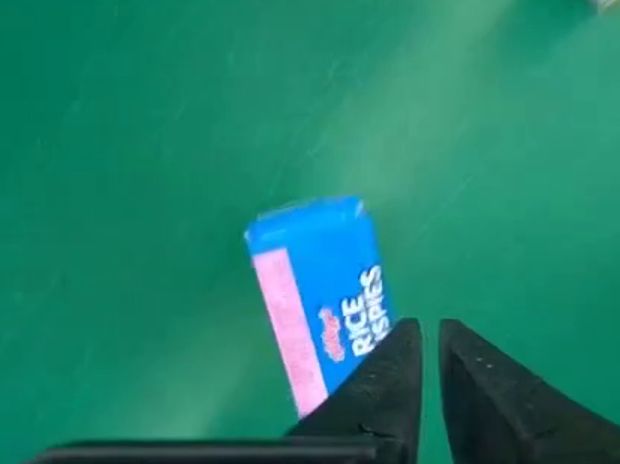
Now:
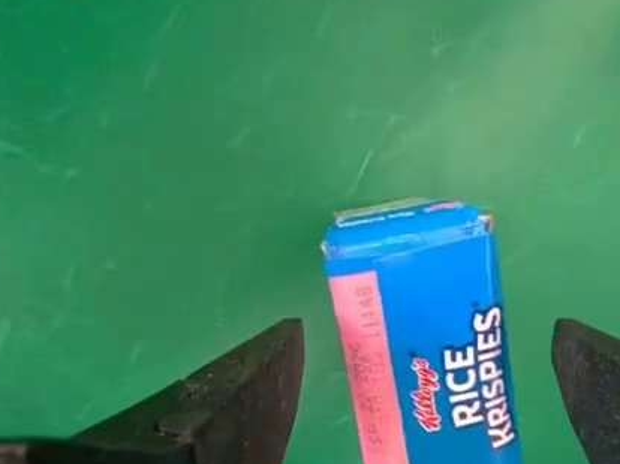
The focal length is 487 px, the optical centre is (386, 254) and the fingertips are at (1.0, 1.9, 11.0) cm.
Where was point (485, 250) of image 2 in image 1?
[365, 226]
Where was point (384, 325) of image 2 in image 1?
[296, 287]
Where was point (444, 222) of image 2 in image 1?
[333, 210]
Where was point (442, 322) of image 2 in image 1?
[337, 280]
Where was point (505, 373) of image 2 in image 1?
[388, 312]
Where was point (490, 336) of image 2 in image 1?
[374, 286]
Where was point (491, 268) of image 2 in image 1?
[371, 239]
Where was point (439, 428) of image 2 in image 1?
[343, 358]
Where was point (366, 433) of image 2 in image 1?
[291, 369]
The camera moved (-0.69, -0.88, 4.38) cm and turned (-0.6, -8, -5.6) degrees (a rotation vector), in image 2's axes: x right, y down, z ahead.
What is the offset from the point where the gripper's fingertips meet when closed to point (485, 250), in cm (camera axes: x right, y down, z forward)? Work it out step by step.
In image 1: (365, 226)
Lens distortion: small
With the camera's turn undone = (365, 226) rotated by (0.6, 8, 5.6) degrees = (436, 222)
Disparity in x = 436 - 485 = -49 px
Pixels from centre = 436 - 386 = 50 px
Depth = (focal length * move right - pixels from centre * move ahead) / disparity = (487 * (-0.69) - 50 * 4.38) / (-49) = (-336.03 - 219) / (-49) = -555.03 / (-49) = 11.3 cm
Right of the camera = (x - centre x) * depth / focal length = (485 - 386) * 11.3 / 487 = 2.3 cm
Down from the camera = (y - centre y) * depth / focal length = (250 - 254) * 11.3 / 487 = -0.1 cm
From the fingertips = (right, down, depth) - fingertips = (2.3, -0.1, 11.3) - (1.0, 1.9, 11.0) = (1.3, -2.0, 0.3) cm
If I closed now, would that point be between the fingertips? maybe
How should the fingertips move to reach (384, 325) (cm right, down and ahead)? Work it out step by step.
In image 1: (296, 287)
Lens distortion: small
With the camera's turn undone = (296, 287) rotated by (0.6, 8, 5.6) degrees = (362, 276)
Disparity in y = 276 - 325 = -49 px
Pixels from centre = 276 - 254 = 22 px
Depth = (focal length * move down - pixels from centre * move ahead) / disparity = (487 * (-0.88) - 22 * 4.38) / (-49) = (-428.56 - 96.36) / (-49) = -524.92 / (-49) = 10.7 cm
Right of the camera = (x - centre x) * depth / focal length = (384 - 386) * 10.7 / 487 = 0.0 cm
Down from the camera = (y - centre y) * depth / focal length = (325 - 254) * 10.7 / 487 = 1.6 cm
From the fingertips = (right, down, depth) - fingertips = (0.0, 1.6, 10.7) - (1.0, 1.9, 11.0) = (-1.0, -0.3, -0.3) cm
If I closed now, would that point be between the fingertips? yes
